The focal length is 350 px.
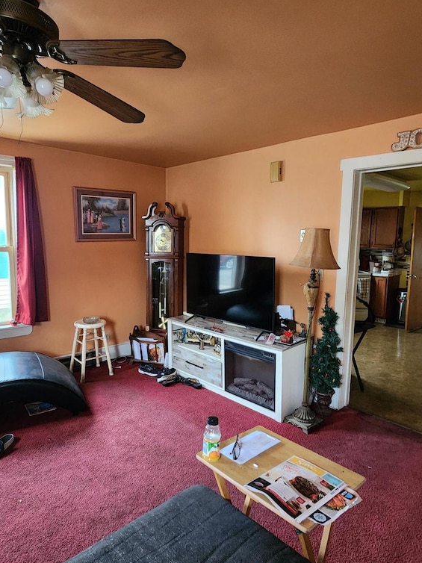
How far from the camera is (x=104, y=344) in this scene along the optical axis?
378 centimetres

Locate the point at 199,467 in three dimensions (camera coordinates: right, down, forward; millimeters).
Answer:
(-77, 1205, 2294)

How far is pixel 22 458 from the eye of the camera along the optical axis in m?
2.41

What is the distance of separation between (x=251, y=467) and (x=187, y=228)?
10.5 ft

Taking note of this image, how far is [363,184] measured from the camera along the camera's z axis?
2.89 m

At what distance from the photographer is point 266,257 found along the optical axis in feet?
10.4

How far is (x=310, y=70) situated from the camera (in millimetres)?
1811

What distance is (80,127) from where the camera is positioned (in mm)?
2866

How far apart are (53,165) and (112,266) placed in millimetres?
1250

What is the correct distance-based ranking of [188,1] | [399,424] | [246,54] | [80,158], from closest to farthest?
[188,1] < [246,54] < [399,424] < [80,158]

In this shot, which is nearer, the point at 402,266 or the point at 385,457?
the point at 385,457

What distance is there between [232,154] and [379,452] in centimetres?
297

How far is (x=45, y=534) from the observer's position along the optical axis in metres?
1.78

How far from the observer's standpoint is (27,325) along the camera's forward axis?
11.7 ft

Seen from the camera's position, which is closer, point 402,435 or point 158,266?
point 402,435

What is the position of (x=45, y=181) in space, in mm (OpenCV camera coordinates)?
(-1675, -1020, 3600)

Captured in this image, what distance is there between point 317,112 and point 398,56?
78 cm

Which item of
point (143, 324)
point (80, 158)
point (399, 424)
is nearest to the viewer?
point (399, 424)

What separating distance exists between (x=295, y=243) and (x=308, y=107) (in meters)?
1.21

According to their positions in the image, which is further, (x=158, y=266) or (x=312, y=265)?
(x=158, y=266)

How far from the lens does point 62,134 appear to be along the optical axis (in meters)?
3.10

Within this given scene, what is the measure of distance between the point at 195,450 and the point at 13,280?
247cm

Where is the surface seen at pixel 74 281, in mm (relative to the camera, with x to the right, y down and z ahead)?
(-1506, -4, 3905)
